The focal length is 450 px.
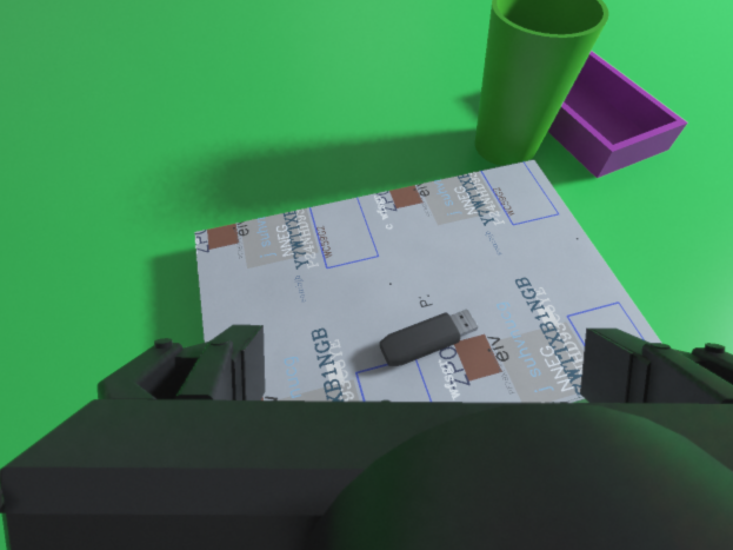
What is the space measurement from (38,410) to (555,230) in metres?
0.316

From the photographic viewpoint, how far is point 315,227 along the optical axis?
28.9 cm

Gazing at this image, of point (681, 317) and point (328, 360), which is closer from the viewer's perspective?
point (328, 360)

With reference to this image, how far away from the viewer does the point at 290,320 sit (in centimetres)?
25.2

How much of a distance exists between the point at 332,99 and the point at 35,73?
0.907ft

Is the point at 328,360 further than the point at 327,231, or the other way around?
the point at 327,231

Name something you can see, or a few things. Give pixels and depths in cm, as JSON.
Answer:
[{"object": "plug", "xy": [426, 337], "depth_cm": 23.5}, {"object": "tray", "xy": [613, 120], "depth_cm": 36.5}, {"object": "book", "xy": [415, 276], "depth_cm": 26.8}, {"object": "cup", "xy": [532, 67], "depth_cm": 26.7}]

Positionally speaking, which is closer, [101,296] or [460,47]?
[101,296]

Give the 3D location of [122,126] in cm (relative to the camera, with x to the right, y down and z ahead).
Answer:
(-20.0, -12.2, 37.0)

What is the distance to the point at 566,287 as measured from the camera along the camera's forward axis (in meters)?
0.263

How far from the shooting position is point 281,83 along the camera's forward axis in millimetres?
401

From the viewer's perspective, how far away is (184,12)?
1.538ft

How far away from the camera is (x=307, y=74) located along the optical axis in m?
0.407

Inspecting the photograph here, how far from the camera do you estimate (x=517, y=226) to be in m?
0.288

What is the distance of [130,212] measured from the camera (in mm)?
319

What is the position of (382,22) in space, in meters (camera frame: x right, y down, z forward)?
(0.017, -0.253, 0.455)

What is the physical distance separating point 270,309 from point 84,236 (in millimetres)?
154

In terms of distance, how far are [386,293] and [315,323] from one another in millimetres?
44
